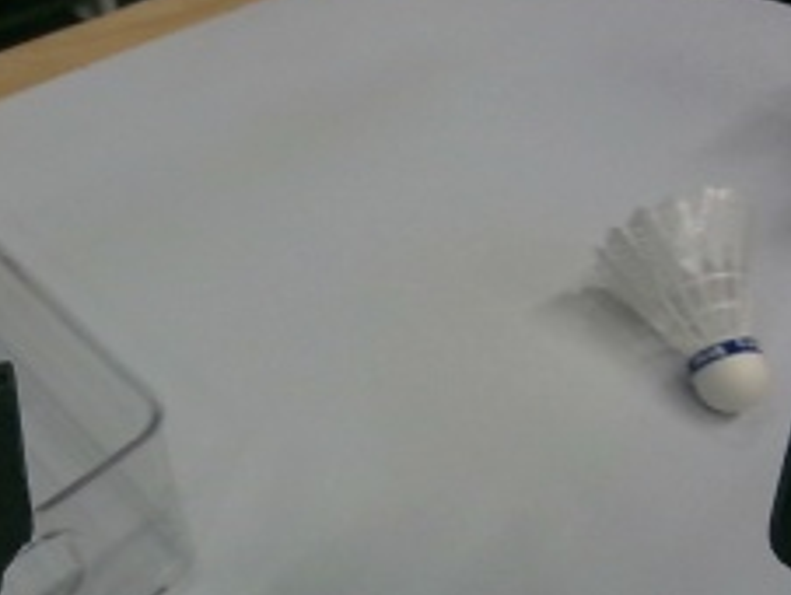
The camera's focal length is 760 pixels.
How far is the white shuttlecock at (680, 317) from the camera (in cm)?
29.0
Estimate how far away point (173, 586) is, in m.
0.243
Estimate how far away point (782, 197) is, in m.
0.384
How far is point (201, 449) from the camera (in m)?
0.278
